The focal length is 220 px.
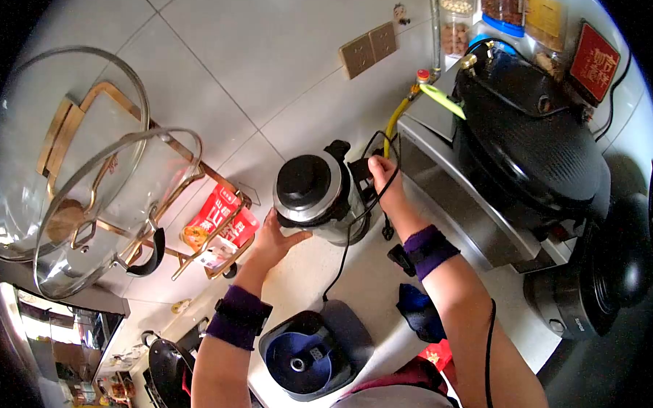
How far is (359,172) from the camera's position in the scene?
42.9 centimetres

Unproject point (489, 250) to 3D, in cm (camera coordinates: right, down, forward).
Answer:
(39.8, 11.0, 43.3)

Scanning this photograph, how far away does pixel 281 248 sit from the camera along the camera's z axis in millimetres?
399

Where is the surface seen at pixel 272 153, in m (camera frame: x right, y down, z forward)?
(-0.117, -0.110, 0.468)

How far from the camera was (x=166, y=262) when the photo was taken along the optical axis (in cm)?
74.4

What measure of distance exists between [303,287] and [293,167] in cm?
39.0

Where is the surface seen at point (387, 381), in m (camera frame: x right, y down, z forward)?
(0.154, 0.438, 0.410)

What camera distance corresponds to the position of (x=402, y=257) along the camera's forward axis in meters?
0.41

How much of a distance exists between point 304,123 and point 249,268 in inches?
13.46

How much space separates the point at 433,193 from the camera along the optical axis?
1.750 ft

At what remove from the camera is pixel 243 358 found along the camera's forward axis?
0.28 metres

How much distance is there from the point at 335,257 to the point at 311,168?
0.33m

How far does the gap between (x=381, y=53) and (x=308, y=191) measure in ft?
1.26

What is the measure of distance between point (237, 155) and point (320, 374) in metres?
0.45

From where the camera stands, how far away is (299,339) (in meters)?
0.34

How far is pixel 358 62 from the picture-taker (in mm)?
419

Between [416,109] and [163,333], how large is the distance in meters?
1.19

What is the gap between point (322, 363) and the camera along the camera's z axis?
1.057 ft
